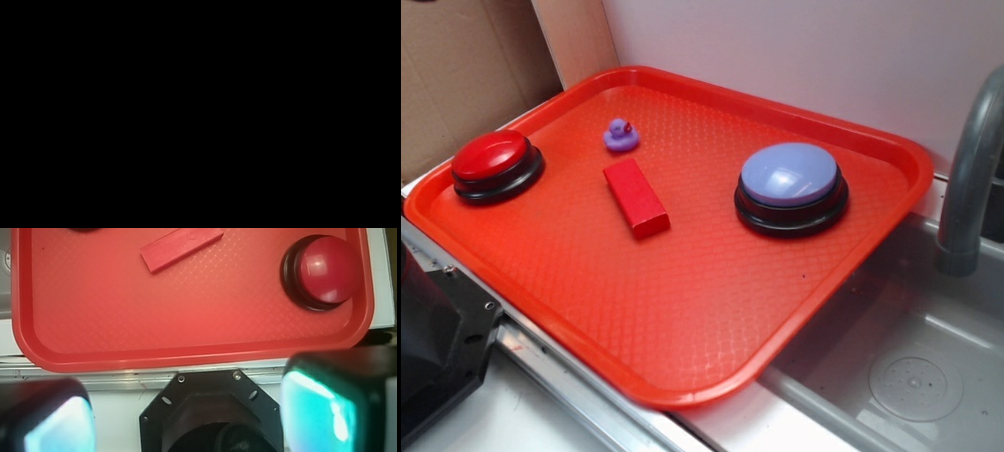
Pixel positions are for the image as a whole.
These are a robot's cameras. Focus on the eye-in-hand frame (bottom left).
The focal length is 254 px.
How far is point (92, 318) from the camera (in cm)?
28.6
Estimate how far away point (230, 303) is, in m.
0.288
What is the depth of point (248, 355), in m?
0.273
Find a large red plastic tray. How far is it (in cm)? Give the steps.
Location: (186, 338)
Edges: (12, 245), (365, 232)
Apparent size = sqrt((365 - 12)^2 + (245 - 232)^2) = 353 px
Real size ≈ 40.2 cm
Distance from the camera = focal length * real size / apparent size = 254 * 40.2 / 353 = 28.9 cm
